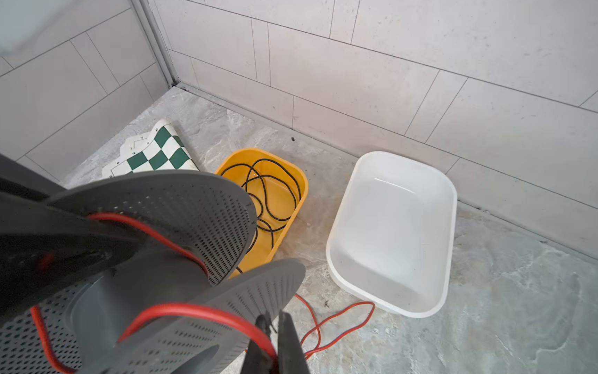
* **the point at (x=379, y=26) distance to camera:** 364 mm
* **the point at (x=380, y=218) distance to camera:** 446 mm
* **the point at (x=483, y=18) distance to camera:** 312 mm
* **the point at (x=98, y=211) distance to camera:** 97 mm
